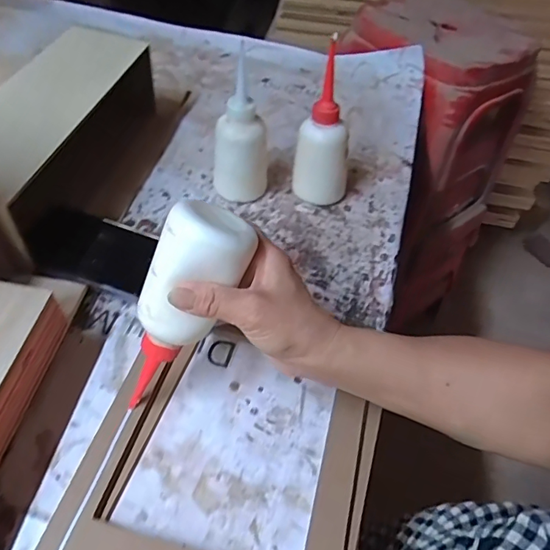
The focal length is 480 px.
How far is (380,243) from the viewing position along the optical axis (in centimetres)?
53.1

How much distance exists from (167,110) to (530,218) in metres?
1.364

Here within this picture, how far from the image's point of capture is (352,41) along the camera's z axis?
806 millimetres

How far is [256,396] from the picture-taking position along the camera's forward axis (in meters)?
0.412

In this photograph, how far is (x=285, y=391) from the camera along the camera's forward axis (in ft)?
1.362

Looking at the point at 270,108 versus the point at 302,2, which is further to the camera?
the point at 302,2

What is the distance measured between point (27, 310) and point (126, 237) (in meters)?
0.152

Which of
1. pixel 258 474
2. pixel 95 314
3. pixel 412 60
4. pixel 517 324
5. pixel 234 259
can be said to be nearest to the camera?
pixel 234 259

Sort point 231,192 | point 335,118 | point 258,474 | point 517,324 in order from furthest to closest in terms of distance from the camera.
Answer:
point 517,324
point 231,192
point 335,118
point 258,474

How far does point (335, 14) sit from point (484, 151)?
1.487 ft

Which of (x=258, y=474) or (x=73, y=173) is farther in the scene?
(x=73, y=173)

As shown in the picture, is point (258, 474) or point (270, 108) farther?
point (270, 108)

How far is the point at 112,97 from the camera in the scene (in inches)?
22.02

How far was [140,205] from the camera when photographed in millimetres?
551

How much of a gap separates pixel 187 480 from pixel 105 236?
10.34 inches

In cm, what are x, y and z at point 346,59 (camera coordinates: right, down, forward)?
(11.7, -35.3, 76.4)

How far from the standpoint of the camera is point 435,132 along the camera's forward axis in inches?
29.35

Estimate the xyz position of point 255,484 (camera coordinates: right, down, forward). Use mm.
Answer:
(-14, 156, 368)

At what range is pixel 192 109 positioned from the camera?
0.681 meters

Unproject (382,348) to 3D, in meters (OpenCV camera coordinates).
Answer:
(0.076, 0.051, 0.338)

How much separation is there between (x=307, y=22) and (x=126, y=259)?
0.809 meters

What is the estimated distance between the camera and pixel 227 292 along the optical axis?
0.321 meters

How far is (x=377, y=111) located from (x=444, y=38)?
8.23 inches
